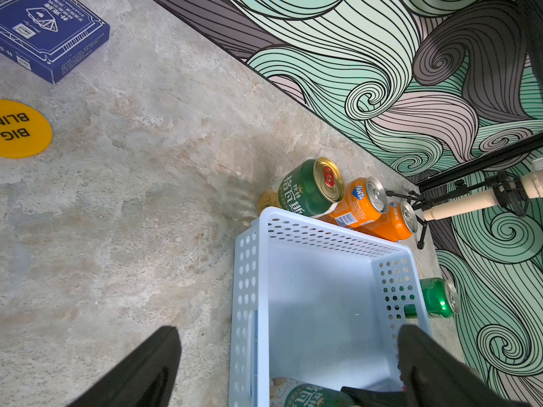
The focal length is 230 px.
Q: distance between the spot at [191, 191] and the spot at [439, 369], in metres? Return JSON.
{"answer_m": 0.270}
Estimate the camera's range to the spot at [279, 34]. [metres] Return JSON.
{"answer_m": 0.415}
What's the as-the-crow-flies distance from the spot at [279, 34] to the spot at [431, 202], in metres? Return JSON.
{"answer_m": 0.541}
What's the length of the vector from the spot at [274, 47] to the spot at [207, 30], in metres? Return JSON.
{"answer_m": 0.120}
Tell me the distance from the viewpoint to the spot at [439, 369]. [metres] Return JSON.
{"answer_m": 0.065}
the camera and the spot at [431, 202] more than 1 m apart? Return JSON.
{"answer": false}
